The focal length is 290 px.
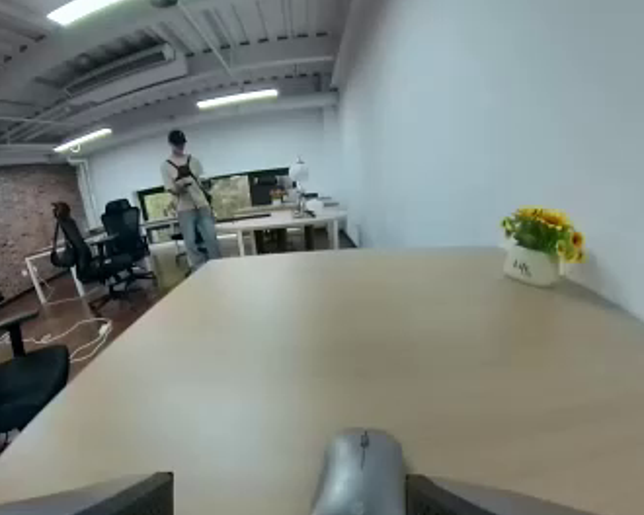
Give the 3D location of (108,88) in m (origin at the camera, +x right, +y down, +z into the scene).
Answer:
(-2.892, -2.590, 3.509)

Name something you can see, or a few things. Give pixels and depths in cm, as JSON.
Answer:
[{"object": "mouse", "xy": [362, 488], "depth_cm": 14.6}]

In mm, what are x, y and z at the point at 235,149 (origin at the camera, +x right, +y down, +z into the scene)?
(-1703, -2247, 5911)

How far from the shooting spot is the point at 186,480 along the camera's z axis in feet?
0.589

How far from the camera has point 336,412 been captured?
263 mm

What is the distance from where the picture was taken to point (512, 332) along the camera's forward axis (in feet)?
1.324

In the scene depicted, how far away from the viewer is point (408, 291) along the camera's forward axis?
23.13 inches

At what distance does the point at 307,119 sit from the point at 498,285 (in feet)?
20.365

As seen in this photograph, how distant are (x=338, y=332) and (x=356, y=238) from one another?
13.419 feet

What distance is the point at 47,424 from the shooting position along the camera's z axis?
22.8 centimetres

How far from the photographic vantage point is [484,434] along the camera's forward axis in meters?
0.221

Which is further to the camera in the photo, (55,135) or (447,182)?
(55,135)

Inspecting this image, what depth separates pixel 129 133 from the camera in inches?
206.09

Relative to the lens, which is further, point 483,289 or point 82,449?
point 483,289

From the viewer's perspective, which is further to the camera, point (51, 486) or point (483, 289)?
point (483, 289)

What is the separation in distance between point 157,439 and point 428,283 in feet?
1.891

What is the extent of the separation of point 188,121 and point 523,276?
6343mm

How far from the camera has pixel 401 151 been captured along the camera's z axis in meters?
2.138
